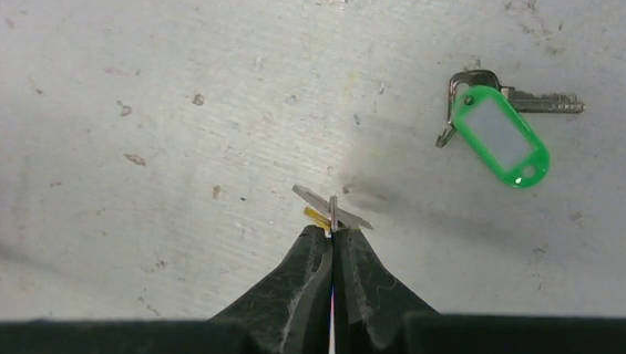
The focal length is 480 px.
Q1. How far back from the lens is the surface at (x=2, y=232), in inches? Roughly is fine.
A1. 10 in.

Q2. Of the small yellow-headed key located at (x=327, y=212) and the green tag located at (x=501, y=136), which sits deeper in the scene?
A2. The small yellow-headed key.

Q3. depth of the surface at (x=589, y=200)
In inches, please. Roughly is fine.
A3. 8 in.

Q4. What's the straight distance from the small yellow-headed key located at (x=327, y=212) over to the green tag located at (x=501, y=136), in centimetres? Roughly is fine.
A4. 8 cm.

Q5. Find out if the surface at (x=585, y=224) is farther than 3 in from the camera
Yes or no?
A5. Yes.

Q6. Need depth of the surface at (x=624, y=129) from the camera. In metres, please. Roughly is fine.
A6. 0.18 m.

